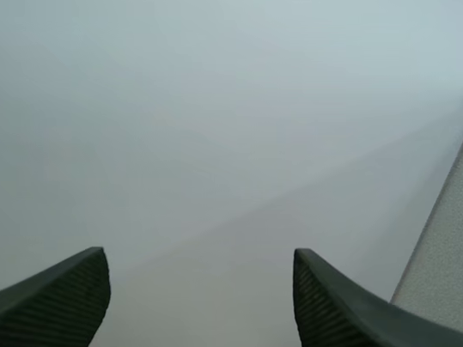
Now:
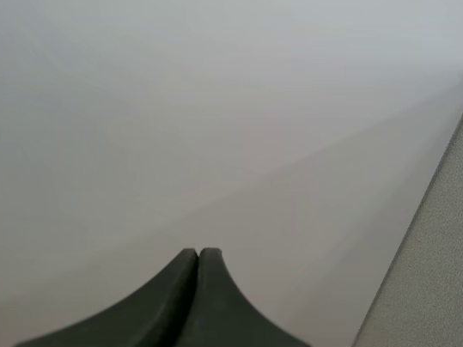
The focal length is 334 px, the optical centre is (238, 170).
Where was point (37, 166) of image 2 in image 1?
[32, 192]
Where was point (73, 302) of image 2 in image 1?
hidden
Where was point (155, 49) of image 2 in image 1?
[155, 73]
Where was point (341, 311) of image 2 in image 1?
hidden
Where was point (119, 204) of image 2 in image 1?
[117, 231]
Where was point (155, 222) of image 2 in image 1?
[154, 249]
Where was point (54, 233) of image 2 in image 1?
[48, 261]
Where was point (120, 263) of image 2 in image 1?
[117, 291]
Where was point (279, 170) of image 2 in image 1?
[281, 195]
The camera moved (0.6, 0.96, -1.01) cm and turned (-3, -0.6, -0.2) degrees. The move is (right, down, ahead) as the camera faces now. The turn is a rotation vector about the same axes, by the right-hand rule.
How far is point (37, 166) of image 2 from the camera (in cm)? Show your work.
In image 1: (32, 192)
Lens distortion: small
Corrected for the turn = (32, 192) rotated by (3, 0.6, 0.2) degrees = (37, 174)
Disparity in y = 174 - 166 = 8 px, too small to triangulate
Depth by eye ~ 38.7 cm
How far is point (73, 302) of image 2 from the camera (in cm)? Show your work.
In image 1: hidden, so can't triangulate
Depth by eye ~ 48.9 cm
